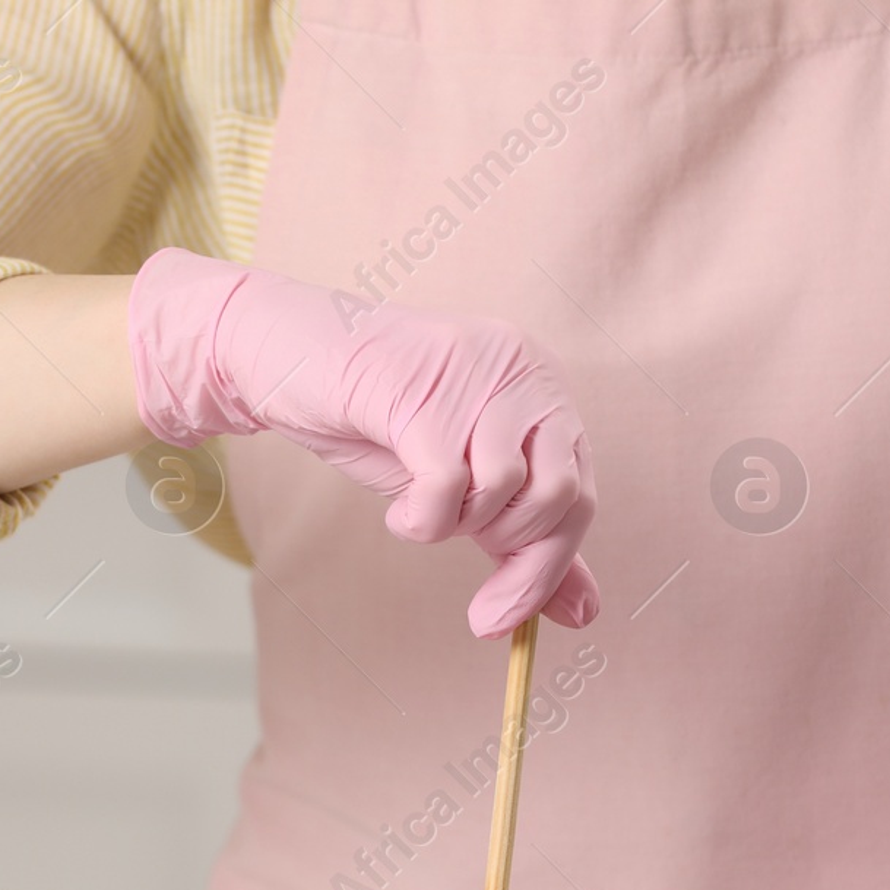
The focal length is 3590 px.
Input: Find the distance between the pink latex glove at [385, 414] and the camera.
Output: Depth: 121.7 cm.
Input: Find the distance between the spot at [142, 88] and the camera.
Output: Depth: 150.4 cm.
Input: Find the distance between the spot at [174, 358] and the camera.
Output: Depth: 124.5 cm.
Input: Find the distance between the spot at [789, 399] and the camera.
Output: Depth: 145.1 cm.
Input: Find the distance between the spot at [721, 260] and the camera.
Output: Depth: 145.4 cm.
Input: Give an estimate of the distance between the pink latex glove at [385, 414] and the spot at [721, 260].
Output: I get 28.5 cm.
